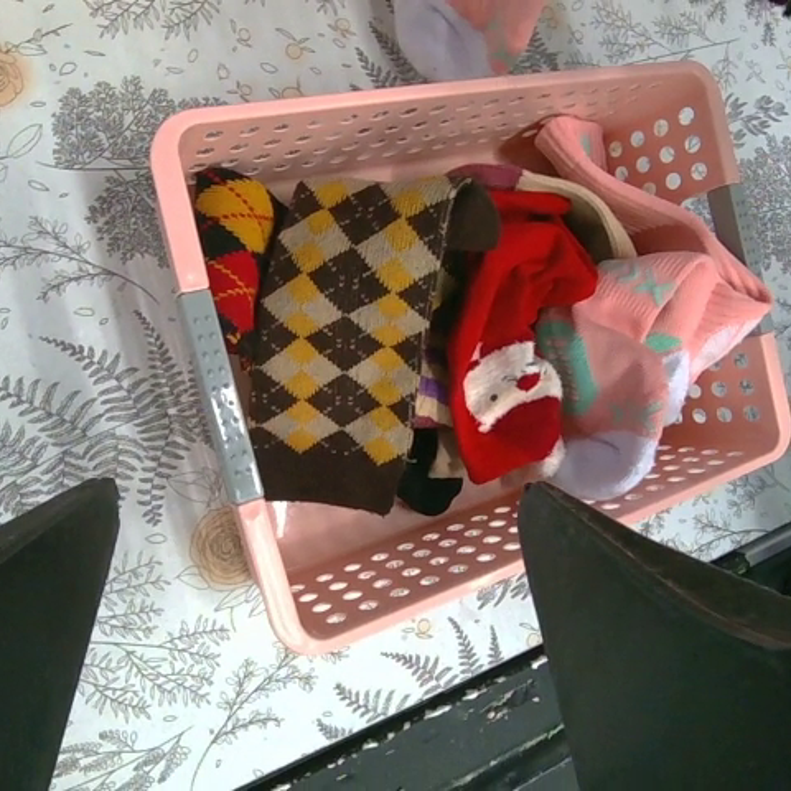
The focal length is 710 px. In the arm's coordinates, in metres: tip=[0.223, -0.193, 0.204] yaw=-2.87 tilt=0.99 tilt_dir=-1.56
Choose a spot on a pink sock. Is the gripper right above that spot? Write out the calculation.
Pink sock: pixel (463, 37)
Going straight down, the gripper lands at: (166, 468)
Offset right in the picture ≈ 0.138 m
Offset up in the picture ≈ 0.218 m
Picture right, in the arm's axes = (cos(yaw), sin(yaw)) = (cos(-2.87), sin(-2.87)) = (-0.963, -0.268)
Picture up, in the arm's axes = (-sin(yaw), cos(yaw)) = (0.268, -0.963)
Move = offset right * picture right + offset up * picture up = 0.138 * (-0.963, -0.268) + 0.218 * (0.268, -0.963) = (-0.074, -0.247) m
Goal = tip + move = (0.223, -0.193) + (-0.074, -0.247) = (0.149, -0.440) m
Distance to move = sqrt((-0.074)^2 + (-0.247)^2) = 0.258 m
Lined up (within 0.02 m)? 0.258 >= 0.02, so no
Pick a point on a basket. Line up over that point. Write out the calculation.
Basket: pixel (358, 569)
Going straight down, the gripper lands at: (166, 468)
Offset right in the picture ≈ 0.086 m
Offset up in the picture ≈ -0.047 m
Picture right, in the arm's axes = (cos(yaw), sin(yaw)) = (cos(-2.87), sin(-2.87)) = (-0.963, -0.268)
Picture up, in the arm's axes = (-sin(yaw), cos(yaw)) = (0.268, -0.963)
Move = offset right * picture right + offset up * picture up = 0.086 * (-0.963, -0.268) + (-0.047) * (0.268, -0.963) = (-0.095, 0.022) m
Goal = tip + move = (0.223, -0.193) + (-0.095, 0.022) = (0.128, -0.171) m
Distance to move = sqrt((-0.095)^2 + 0.022^2) = 0.098 m
Already lined up (within 0.02 m)? 0.098 >= 0.02, so no
